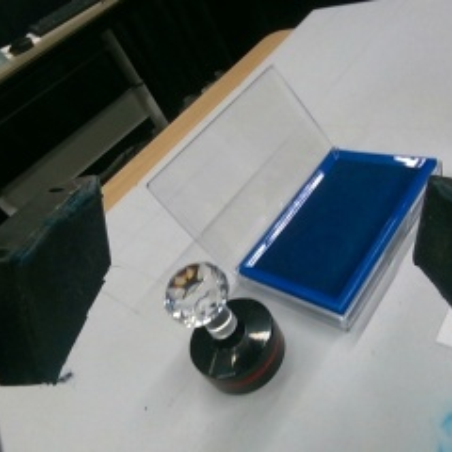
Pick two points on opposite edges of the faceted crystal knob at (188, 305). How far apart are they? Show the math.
Real span ≈ 3.0 cm
Endpoints: (167, 310), (226, 297)
Span in pixels = sqrt((226 - 167)^2 + (310 - 297)^2) = 60 px
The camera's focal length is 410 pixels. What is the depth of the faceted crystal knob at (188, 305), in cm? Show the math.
Depth = focal length * real span / span in pixels = 410 * 3.0 / 60 = 20.5 cm
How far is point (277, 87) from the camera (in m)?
0.310
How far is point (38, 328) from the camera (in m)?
0.071
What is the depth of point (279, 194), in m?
0.315
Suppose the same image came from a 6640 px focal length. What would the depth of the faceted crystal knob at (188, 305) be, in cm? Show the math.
Depth = focal length * real span / span in pixels = 6640 * 3.0 / 60 = 332.0 cm
